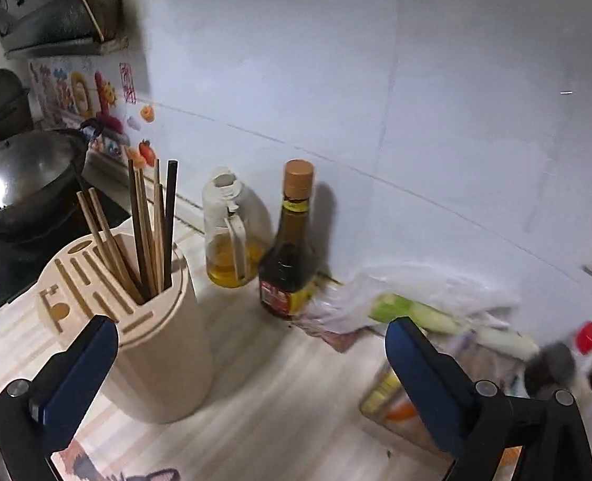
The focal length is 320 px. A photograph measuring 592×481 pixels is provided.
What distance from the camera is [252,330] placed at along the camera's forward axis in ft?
1.481

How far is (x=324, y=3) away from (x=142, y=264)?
311mm

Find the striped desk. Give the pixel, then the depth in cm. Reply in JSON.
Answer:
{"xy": [279, 395], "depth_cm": 38.4}

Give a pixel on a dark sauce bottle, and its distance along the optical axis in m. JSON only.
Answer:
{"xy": [287, 253], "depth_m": 0.402}

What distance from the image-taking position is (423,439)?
0.317 metres

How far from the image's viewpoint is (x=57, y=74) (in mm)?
632

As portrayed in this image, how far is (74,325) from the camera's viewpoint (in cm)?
20.6

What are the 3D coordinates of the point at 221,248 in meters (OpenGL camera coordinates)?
(-0.105, -0.011, -0.452)

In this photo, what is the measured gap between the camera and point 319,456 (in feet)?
1.075

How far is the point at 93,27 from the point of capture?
12.73 inches

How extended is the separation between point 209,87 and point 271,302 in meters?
0.312

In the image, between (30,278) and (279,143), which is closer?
(279,143)

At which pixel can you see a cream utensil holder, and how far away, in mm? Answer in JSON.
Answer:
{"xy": [158, 342], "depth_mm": 230}

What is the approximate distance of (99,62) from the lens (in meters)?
0.498

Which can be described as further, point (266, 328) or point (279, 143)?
point (266, 328)

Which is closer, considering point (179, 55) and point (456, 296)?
point (456, 296)

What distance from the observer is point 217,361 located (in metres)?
0.409

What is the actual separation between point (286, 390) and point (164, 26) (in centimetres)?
53.6

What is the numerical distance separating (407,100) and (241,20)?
20.9cm

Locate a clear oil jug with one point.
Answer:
[229, 232]

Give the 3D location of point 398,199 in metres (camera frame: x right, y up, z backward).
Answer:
(0.114, 0.044, -0.345)
